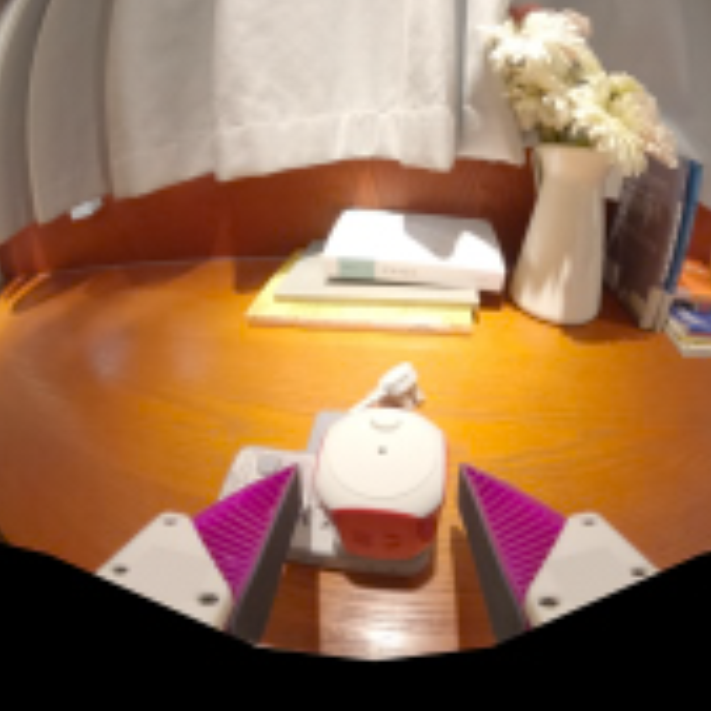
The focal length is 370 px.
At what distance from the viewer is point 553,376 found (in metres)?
0.336

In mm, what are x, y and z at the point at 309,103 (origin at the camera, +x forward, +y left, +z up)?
(381, 63, 314)

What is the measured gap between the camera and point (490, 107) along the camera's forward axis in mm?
304

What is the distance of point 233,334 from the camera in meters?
0.442

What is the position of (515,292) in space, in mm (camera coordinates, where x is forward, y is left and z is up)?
(437, -205, 79)

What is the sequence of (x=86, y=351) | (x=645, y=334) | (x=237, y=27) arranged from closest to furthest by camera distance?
(x=237, y=27) < (x=645, y=334) < (x=86, y=351)

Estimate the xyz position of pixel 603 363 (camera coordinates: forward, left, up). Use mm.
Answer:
(340, -273, -14)

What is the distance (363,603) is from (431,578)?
0.046 m

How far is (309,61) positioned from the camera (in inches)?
13.58

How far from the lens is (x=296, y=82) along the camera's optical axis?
13.89 inches

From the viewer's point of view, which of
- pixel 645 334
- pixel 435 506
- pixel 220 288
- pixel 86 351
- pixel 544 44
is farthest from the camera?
pixel 220 288

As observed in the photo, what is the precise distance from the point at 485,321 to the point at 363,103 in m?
0.343

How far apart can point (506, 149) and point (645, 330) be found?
301mm

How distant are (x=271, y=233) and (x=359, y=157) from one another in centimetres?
20.4

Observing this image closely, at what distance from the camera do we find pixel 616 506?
0.695 ft

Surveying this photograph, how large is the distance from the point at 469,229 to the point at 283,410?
34.4cm

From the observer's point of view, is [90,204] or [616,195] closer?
[616,195]

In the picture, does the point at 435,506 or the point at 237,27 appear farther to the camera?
the point at 237,27

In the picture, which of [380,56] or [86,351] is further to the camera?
[86,351]

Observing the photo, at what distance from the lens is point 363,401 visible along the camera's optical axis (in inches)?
12.06

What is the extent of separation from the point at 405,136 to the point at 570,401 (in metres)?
0.330

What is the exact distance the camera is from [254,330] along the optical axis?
443 mm

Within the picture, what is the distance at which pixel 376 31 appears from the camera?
0.353 m
